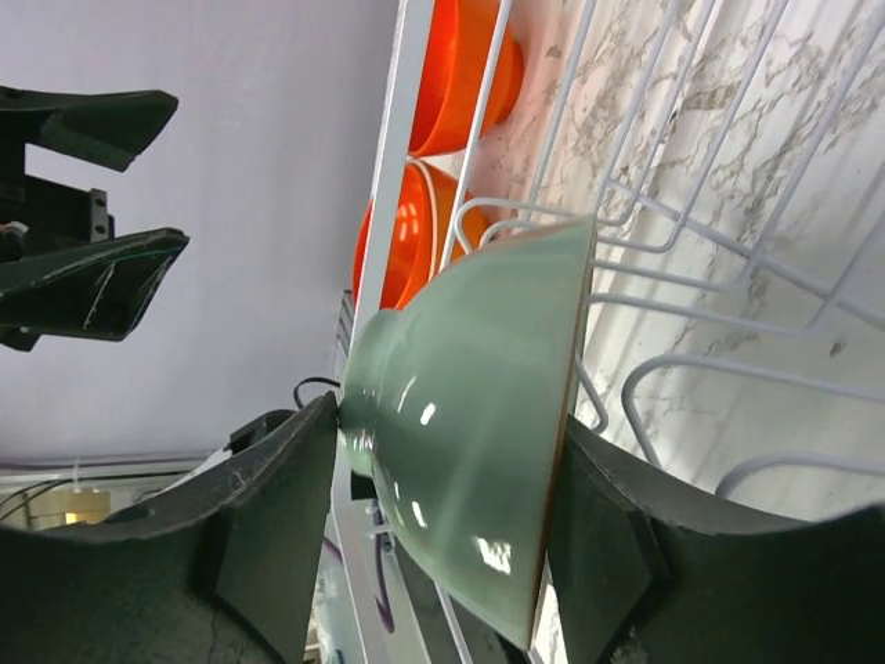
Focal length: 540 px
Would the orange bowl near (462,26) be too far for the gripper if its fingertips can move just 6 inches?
yes
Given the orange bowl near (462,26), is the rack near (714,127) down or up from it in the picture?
down
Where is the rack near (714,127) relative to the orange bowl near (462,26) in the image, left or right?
right
